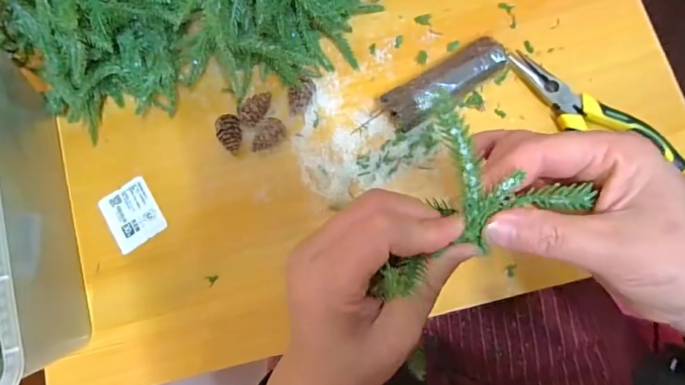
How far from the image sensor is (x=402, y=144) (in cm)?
40.0

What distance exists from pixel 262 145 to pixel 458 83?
0.179 metres

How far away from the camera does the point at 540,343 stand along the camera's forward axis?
400mm

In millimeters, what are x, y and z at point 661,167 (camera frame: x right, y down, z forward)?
(126, -10, 181)

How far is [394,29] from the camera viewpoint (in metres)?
0.427

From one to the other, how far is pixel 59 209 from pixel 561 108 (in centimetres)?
45.1

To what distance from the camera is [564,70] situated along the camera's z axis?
401mm

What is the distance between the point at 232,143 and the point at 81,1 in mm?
159

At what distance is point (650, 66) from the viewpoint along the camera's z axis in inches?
15.61

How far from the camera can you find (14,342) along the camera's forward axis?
0.898 feet

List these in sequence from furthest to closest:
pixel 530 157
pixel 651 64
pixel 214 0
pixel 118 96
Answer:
pixel 118 96 > pixel 651 64 > pixel 214 0 > pixel 530 157

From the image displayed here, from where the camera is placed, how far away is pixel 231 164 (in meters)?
0.419

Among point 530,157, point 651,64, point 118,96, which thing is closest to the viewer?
point 530,157

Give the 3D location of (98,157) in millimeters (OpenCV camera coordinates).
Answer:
(-236, -34, 440)

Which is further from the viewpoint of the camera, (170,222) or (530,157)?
(170,222)

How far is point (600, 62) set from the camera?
0.400 meters

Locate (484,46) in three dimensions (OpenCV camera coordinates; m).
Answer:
(0.119, -0.123, 0.382)

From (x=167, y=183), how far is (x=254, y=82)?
12.6cm

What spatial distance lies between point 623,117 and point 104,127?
47.0cm

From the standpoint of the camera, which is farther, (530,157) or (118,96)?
(118,96)

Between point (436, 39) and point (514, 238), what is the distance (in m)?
0.284

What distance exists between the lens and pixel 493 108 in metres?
0.402

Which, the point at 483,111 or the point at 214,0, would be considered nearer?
the point at 214,0
